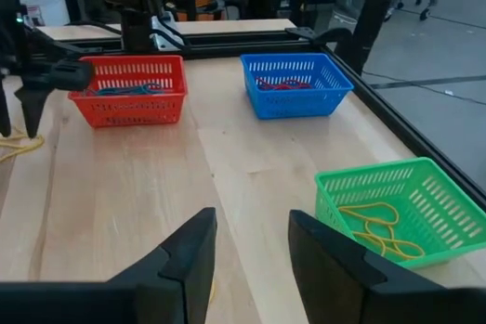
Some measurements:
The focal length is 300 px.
Would you say the green basket at (444, 223) is less than 700 mm from the gripper's fingertips? Return a boolean. true
in the cam frame, jaws up or down toward the red basket at (123, 71)
Reply in plain English. For pointing at the red basket at (123, 71), the required shift in the wrist image is up.
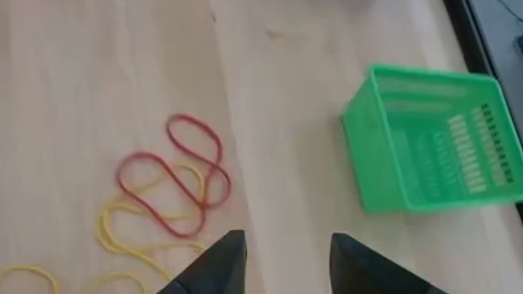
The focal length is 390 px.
Would you say the green basket at (438, 158) is less than 640 mm from the gripper's fingertips? Return a boolean. true
